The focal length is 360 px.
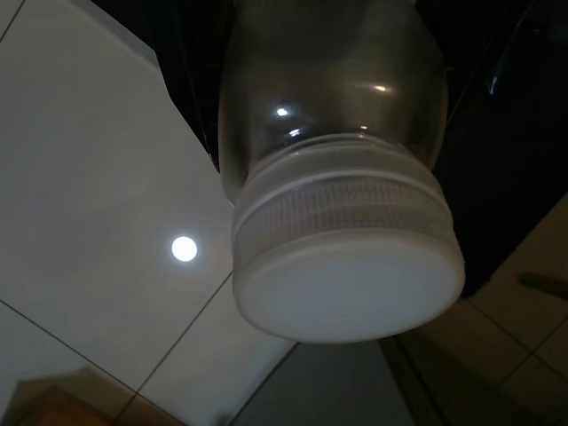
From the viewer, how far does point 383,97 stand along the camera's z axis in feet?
0.221

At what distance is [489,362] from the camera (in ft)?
2.868

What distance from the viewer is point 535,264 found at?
927 mm

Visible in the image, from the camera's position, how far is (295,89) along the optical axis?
67 millimetres

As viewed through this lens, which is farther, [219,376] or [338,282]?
[219,376]

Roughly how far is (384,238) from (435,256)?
0.45 inches

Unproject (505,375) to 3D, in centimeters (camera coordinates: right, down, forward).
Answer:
(53.7, 40.2, 86.9)

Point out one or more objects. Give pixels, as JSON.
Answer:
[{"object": "white screw lid", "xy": [342, 223]}]

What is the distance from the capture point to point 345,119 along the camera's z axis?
0.065 m

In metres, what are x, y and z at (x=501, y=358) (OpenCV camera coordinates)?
(0.533, 0.362, 0.876)

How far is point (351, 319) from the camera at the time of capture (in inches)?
2.91

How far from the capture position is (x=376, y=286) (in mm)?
66

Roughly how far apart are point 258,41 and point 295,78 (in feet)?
0.039

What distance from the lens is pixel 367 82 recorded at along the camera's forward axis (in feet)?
0.219

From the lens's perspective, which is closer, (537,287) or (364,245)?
(364,245)

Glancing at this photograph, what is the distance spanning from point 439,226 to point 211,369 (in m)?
0.886

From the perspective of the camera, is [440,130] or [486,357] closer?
[440,130]
